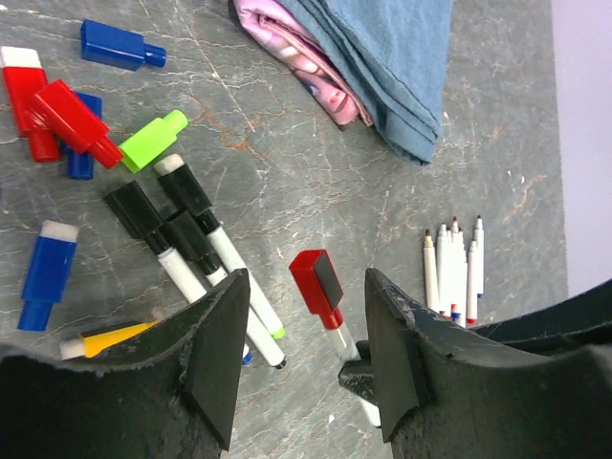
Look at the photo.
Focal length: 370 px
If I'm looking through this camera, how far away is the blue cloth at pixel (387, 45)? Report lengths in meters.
The blue cloth at pixel (387, 45) sits about 0.236 m away.
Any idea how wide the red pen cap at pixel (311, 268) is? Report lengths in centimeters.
1.6 cm or so.
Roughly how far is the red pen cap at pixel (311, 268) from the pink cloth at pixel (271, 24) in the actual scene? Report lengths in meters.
approx 0.149 m
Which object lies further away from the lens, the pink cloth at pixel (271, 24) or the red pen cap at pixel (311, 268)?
I think the pink cloth.
